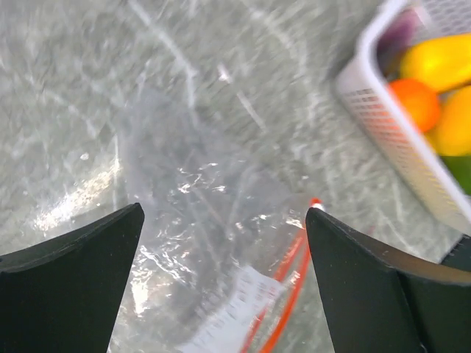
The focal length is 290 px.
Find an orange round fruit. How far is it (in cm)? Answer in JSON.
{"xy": [417, 98], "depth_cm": 32.9}
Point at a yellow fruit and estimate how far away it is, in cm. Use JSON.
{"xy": [438, 62], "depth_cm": 33.6}
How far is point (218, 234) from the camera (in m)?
0.339
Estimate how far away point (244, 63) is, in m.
0.343
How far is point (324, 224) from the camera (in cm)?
12.2
